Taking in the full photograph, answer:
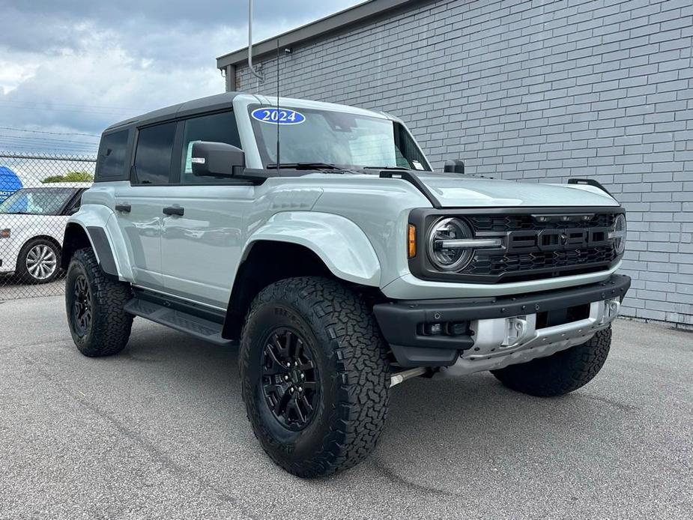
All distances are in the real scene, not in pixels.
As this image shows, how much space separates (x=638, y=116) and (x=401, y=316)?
529 centimetres

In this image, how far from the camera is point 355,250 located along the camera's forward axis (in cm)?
238

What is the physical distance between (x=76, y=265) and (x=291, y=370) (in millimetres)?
2813

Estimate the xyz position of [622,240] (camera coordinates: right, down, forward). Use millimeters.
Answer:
(1531, -106, 3094)

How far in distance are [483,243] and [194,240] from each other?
1.92 metres

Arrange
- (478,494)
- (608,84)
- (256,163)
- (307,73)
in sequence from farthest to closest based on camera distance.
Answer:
(307,73)
(608,84)
(256,163)
(478,494)

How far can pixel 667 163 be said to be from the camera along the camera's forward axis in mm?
6000

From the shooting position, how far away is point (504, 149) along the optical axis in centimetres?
726

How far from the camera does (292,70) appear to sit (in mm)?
10344

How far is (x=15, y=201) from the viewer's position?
900cm

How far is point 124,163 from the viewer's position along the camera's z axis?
447 cm

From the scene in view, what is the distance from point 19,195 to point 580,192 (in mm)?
9069

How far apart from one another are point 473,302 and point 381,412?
611 millimetres

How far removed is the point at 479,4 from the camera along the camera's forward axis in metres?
7.47

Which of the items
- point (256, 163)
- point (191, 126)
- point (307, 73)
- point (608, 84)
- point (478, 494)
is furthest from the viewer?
point (307, 73)

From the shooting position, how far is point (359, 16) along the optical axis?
29.0 feet

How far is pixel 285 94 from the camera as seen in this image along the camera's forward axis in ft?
34.8

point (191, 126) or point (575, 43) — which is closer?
point (191, 126)

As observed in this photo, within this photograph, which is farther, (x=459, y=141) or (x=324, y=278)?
(x=459, y=141)

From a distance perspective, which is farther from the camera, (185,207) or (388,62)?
(388,62)

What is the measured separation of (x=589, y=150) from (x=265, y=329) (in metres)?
5.28

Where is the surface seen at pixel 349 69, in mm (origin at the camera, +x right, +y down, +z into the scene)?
(50, -3187, 9312)

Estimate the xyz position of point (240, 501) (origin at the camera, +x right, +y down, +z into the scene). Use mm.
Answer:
(-453, 1028, 2371)
